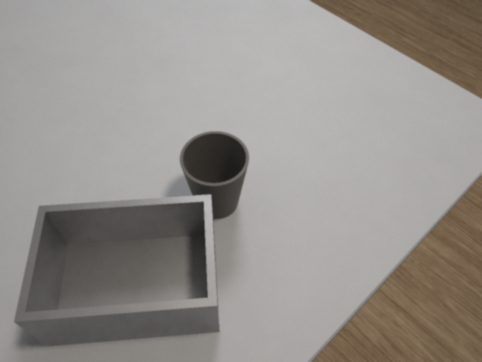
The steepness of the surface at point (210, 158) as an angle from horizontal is 82 deg.
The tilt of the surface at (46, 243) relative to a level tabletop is 90 deg.
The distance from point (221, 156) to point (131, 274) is 5.8 in.
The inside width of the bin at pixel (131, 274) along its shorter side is 3.5 in.
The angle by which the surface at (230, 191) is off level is 82 deg.
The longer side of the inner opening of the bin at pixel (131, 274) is 5.5 in.
